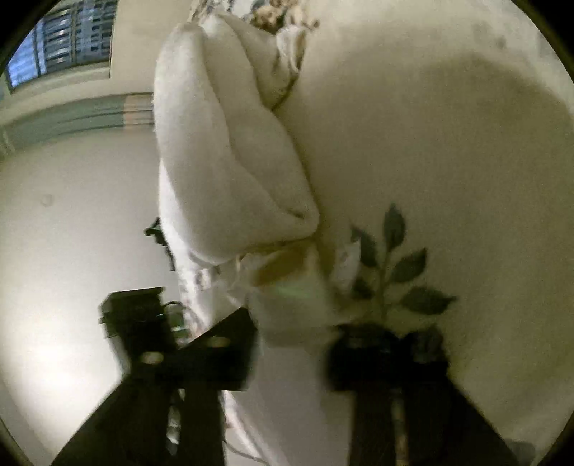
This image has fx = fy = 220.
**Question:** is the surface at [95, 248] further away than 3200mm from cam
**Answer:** No.

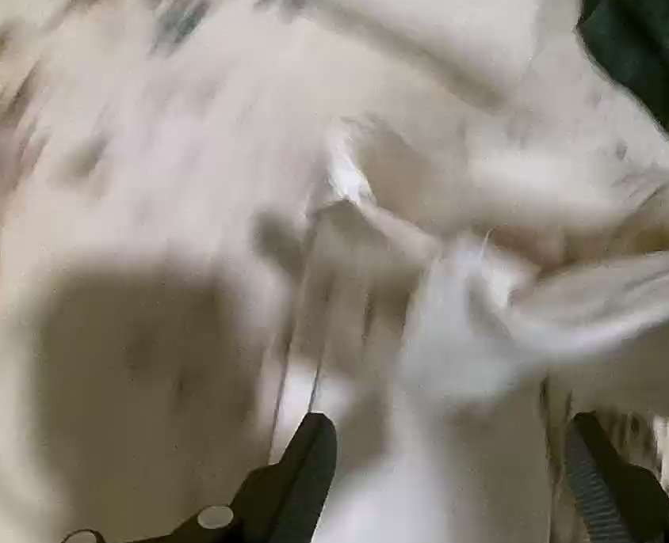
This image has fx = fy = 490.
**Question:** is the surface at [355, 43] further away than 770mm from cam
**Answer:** No.

